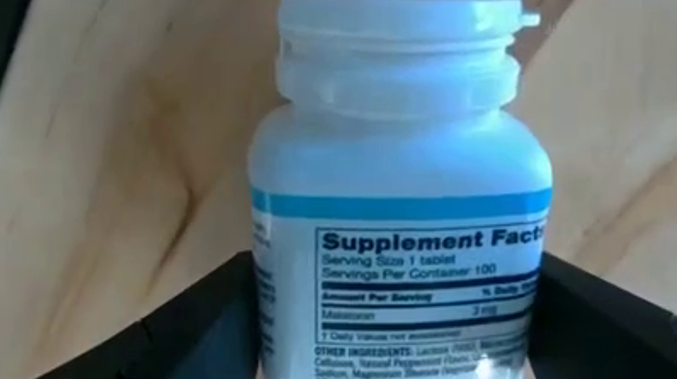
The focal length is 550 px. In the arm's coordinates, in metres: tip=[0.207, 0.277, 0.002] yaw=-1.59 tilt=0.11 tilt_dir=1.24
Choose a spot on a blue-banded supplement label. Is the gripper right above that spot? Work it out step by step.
Blue-banded supplement label: at (397, 271)
Spot straight below the gripper: (397, 272)
Gap right in the picture ≈ 0.001 m
Gap up in the picture ≈ 0.013 m
Picture right, in the arm's axes = (cos(yaw), sin(yaw)) = (cos(-1.59), sin(-1.59)) = (-0.019, -1.000)
Picture up, in the arm's axes = (-sin(yaw), cos(yaw)) = (1.000, -0.019)
Move = gap right × picture right + gap up × picture up = 0.001 × (-0.019, -1.000) + 0.013 × (1.000, -0.019) = (0.013, -0.001) m
New position = tip + move = (0.207, 0.277) + (0.013, -0.001) = (0.220, 0.276) m
Length of the move = √(0.013² + (-0.001)²) = 0.013 m
Lined up (within 0.02 m)? 0.013 < 0.02, so yes
